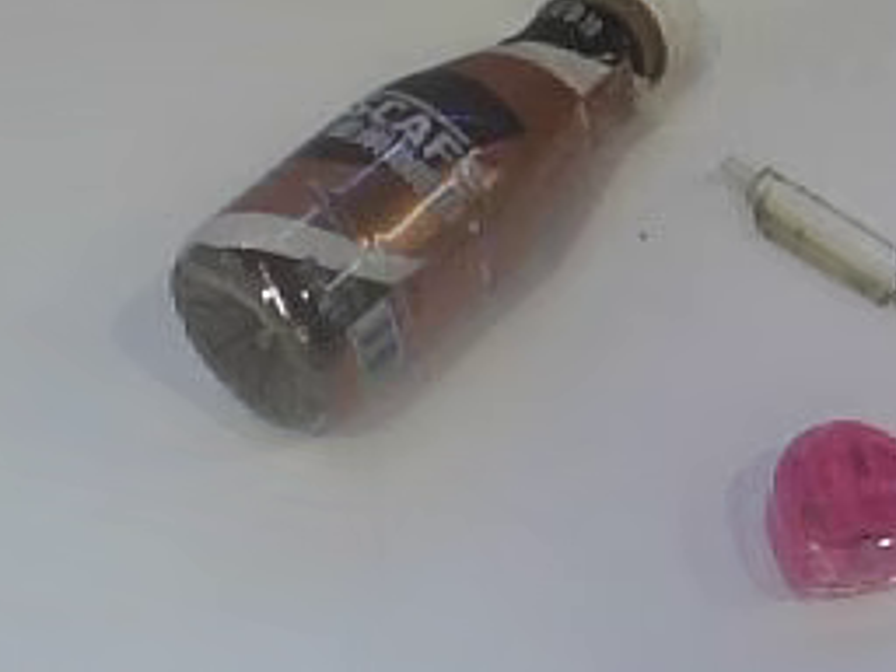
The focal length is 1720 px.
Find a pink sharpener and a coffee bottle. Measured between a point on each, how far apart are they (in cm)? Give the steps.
Pink sharpener: pixel (855, 502), depth: about 40.6 cm
Coffee bottle: pixel (400, 194), depth: about 41.4 cm
Difference in the image plane: about 13.0 cm
Depth difference = 41.4 - 40.6 = 0.8 cm
Straight-line distance = sqrt(difference in the image plane^2 + depth difference^2) = sqrt(13.0^2 + 0.8^2) = 13.0 cm
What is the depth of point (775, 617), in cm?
41.1
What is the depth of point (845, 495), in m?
0.407
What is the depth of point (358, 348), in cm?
40.9
